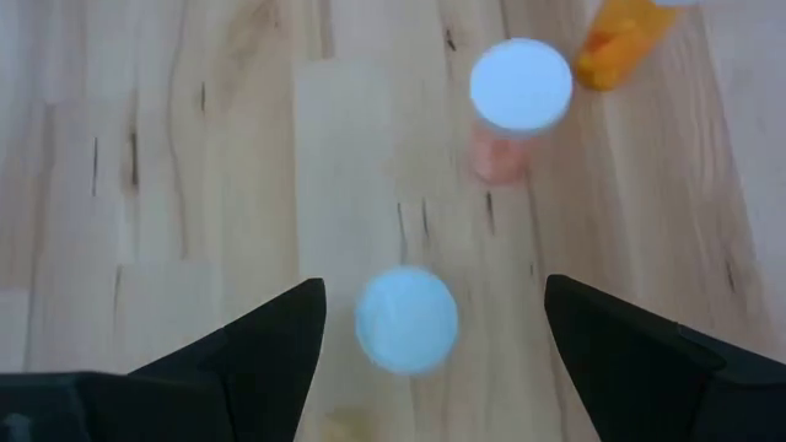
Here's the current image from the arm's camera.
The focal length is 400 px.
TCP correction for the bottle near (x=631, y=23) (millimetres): right 65 / up 73
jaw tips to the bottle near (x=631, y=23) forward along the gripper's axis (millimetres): 43
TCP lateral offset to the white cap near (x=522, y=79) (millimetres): right 22
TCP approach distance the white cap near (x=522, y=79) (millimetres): 13
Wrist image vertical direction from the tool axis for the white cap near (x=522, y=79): up
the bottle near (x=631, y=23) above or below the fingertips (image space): above
